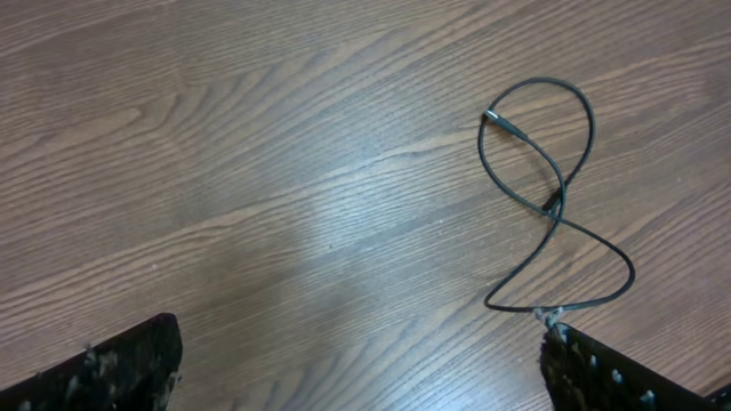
Input: Estimate the camera's range to the spot at column 673, row 362. Give it in cm.
Output: 39.9
Input: Estimate the real-world distance between the spot at column 130, row 276 and the spot at column 272, row 277. Give it in cm.
Output: 12.5
Input: Would you say the spot at column 130, row 276 or the spot at column 621, row 77 is farther from the camera?
Output: spot at column 621, row 77
Input: Taking depth into account, what's the distance between the spot at column 673, row 362 and the spot at column 409, row 125, in cm?
Output: 38.4
Input: What's the z-distance of the spot at column 409, row 125 from the camera, in cm?
Output: 37.9
